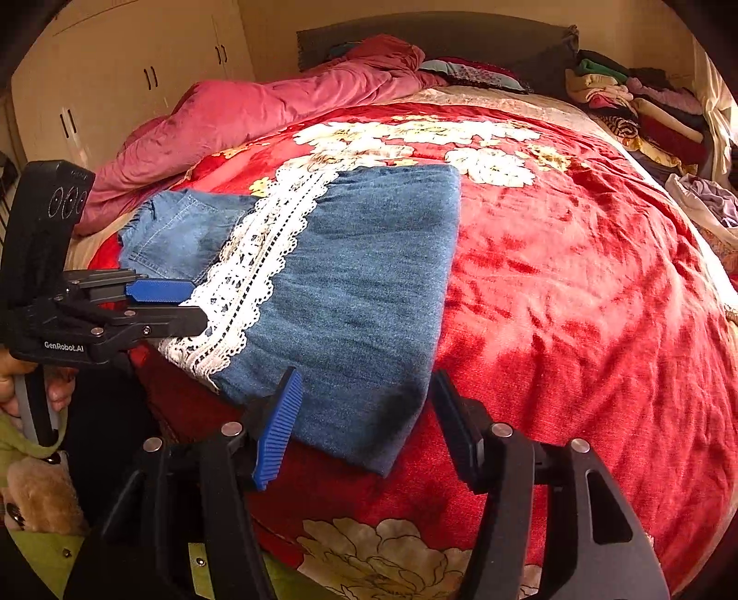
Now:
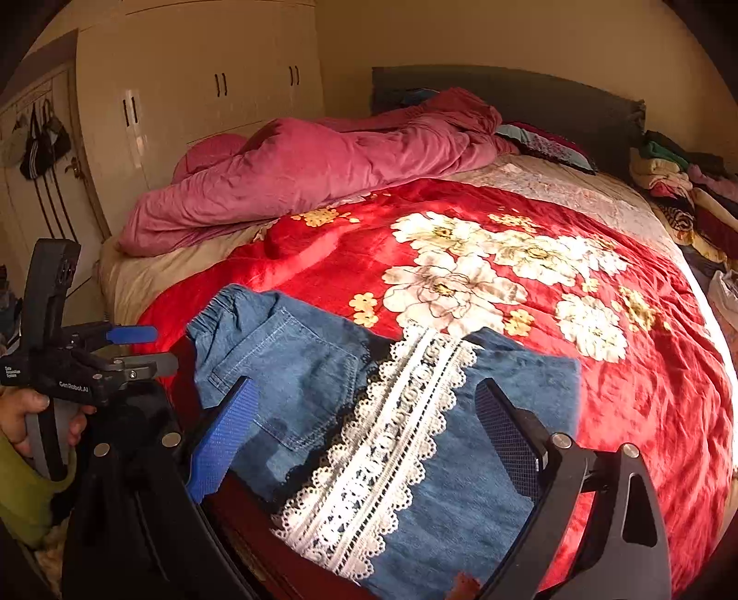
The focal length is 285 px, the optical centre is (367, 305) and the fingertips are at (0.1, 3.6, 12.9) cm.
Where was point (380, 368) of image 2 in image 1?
[256, 204]
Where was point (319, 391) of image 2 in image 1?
[210, 239]
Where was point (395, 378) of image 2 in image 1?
[266, 205]
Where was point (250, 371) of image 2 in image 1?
[159, 240]
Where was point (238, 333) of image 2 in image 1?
[154, 221]
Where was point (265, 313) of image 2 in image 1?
[176, 204]
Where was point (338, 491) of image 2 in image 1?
[208, 297]
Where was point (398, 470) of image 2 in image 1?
[261, 267]
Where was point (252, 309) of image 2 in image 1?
[165, 203]
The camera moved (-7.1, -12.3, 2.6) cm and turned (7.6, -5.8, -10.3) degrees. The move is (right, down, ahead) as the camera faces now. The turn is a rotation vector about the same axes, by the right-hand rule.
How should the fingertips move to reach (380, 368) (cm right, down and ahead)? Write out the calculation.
Same point in image 1: (256, 204)
Lens distortion: too large to triangulate
Estimated depth ≈ 22.1 cm
Right of the camera = (x - centre x) · depth / focal length = (380 - 367) · 22.1 / 285 = 1.0 cm
Down from the camera = (y - centre y) · depth / focal length = (368 - 305) · 22.1 / 285 = 4.9 cm
From the fingertips = (right, down, depth) - fingertips = (1.0, 4.9, 22.1) - (0.1, 3.6, 12.9) = (0.9, 1.3, 9.2) cm
If I closed now, would that point be between the fingertips? no
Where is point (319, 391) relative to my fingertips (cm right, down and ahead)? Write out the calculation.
Same point in image 1: (210, 239)
Lens distortion: too large to triangulate
Estimated depth ≈ 22.3 cm
Right of the camera ≈ -3.9 cm
Down from the camera ≈ 7.0 cm
From the fingertips = (right, down, depth) - fingertips = (-3.9, 7.0, 22.3) - (0.1, 3.6, 12.9) = (-4.0, 3.4, 9.4) cm
If I closed now, would that point be between the fingertips? no
